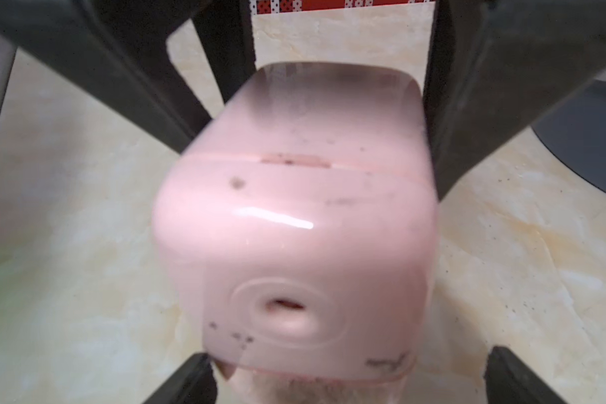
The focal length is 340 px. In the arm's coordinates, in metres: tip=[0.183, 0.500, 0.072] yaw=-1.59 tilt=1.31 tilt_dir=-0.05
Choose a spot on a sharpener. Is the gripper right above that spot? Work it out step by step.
Sharpener: pixel (299, 229)
Going straight down, the gripper lands at: (349, 378)
Error right in the picture ≈ -0.014 m
Error up in the picture ≈ -0.001 m
Picture right, in the arm's axes = (cos(yaw), sin(yaw)) = (cos(-1.59), sin(-1.59)) = (-0.019, -1.000)
Picture up, in the arm's axes = (-sin(yaw), cos(yaw)) = (1.000, -0.019)
Move = error right × picture right + error up × picture up = -0.014 × (-0.019, -1.000) + (-0.001) × (1.000, -0.019) = (-0.001, 0.014) m
Goal = tip + move = (0.183, 0.500) + (-0.001, 0.014) = (0.182, 0.514) m
Length of the move = √((-0.001)² + 0.014²) = 0.014 m
Lined up (within 0.02 m)? 0.014 < 0.02, so yes
